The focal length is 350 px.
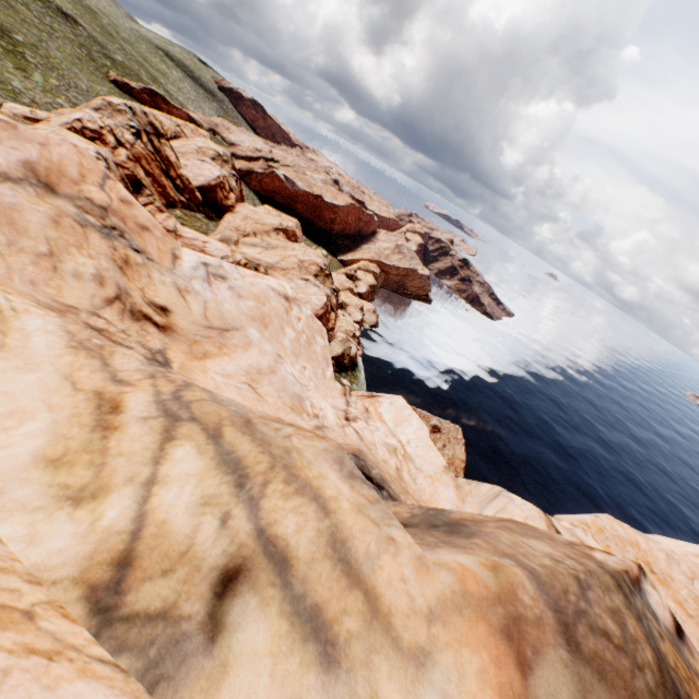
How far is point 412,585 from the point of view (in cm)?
407

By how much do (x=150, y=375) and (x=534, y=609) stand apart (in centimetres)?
665

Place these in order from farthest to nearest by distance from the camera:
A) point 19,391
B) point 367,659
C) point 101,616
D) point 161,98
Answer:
point 161,98 → point 19,391 → point 367,659 → point 101,616

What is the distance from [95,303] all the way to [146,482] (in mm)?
5234

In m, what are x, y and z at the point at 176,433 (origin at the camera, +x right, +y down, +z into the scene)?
(-2.52, 1.21, 5.08)

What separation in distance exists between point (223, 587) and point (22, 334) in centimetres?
502

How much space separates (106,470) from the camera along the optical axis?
424 centimetres

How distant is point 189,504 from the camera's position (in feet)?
13.7

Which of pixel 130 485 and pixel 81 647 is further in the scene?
pixel 130 485

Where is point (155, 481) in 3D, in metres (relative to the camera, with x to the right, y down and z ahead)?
(-2.39, 1.62, 4.30)

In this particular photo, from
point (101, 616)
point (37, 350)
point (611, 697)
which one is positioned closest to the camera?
point (101, 616)

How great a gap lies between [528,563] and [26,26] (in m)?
77.0

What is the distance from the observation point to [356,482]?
5.55 meters

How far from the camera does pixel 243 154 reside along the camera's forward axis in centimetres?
7425

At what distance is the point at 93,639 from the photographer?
285cm

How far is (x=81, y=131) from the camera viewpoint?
34125mm

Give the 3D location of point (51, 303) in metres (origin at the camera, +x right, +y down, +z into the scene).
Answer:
(-5.60, -0.87, 6.57)

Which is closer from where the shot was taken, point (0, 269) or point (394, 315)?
point (0, 269)

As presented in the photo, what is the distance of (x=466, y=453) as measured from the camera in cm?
4816

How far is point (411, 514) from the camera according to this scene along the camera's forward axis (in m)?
6.76

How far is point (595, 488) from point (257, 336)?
67441mm

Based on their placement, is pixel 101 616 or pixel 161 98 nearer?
pixel 101 616

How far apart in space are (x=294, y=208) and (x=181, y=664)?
82.7m
